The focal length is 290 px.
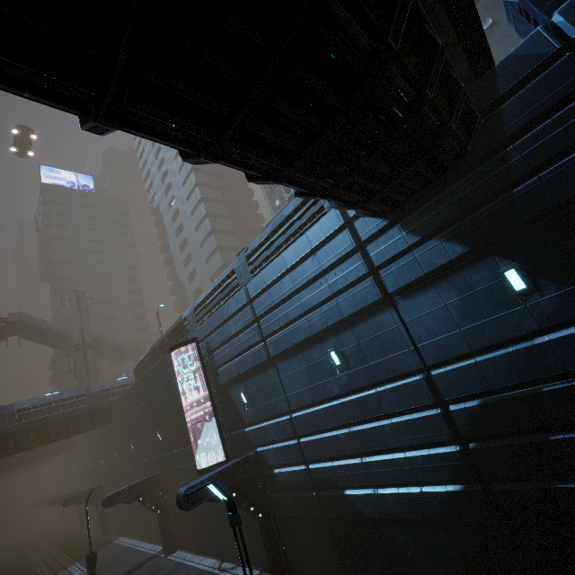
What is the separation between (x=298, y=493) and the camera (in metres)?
11.4

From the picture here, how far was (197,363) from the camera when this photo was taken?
17.1 metres

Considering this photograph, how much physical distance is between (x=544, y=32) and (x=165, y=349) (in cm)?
2257

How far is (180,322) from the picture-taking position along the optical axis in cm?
1898

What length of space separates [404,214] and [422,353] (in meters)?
4.03

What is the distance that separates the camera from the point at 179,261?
4925cm

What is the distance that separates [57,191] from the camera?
62.2 metres

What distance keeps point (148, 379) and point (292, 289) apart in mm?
16741

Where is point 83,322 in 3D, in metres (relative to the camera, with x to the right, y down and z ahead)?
(-28.59, 4.84, 40.22)

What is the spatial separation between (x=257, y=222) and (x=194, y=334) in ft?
122

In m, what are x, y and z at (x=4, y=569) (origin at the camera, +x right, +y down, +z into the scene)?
(-32.94, 32.73, 33.41)

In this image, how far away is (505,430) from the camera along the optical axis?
22.0 ft

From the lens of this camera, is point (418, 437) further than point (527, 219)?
Yes

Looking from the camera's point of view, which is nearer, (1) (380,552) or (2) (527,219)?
(2) (527,219)

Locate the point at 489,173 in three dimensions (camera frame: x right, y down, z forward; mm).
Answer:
(4812, -2712, 6859)

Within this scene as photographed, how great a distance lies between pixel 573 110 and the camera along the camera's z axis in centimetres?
585

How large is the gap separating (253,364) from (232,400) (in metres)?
3.07

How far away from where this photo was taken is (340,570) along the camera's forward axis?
33.6ft

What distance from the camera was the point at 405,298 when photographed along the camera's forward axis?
850 cm

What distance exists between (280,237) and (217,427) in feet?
32.8

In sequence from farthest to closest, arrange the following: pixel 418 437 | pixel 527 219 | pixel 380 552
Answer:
pixel 380 552, pixel 418 437, pixel 527 219

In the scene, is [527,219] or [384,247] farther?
[384,247]

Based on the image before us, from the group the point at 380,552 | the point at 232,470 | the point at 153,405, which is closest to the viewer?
the point at 380,552
